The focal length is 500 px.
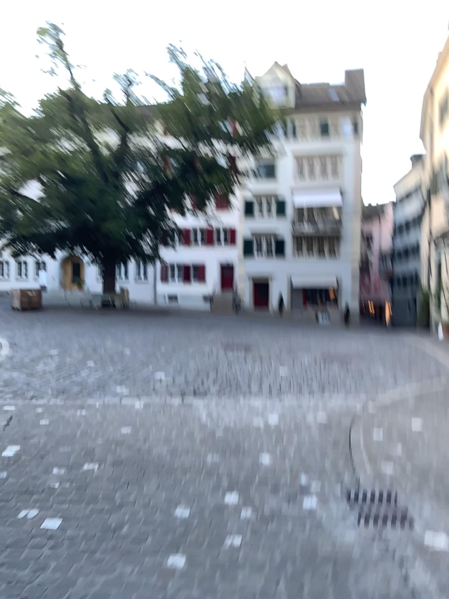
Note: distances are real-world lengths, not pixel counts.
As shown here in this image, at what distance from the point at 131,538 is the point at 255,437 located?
71.9 inches

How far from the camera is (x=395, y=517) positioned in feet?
9.70

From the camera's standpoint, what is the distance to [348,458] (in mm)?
3855

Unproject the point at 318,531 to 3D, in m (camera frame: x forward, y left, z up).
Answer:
(2.78, -0.53, -1.33)

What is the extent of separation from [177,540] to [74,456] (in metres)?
1.46

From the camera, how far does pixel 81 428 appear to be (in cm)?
447

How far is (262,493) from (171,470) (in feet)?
2.35

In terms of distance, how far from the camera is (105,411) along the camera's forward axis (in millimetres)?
4977

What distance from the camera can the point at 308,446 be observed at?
409cm

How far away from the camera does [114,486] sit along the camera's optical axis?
10.8 ft

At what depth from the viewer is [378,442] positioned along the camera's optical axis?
415 centimetres

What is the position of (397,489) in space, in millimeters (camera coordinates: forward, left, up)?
(3330, -1161, -1308)

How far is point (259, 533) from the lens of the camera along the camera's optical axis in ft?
8.98

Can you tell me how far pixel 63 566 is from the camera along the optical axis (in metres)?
2.38

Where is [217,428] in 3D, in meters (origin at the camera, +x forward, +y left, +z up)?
(4.55, 0.06, -1.23)
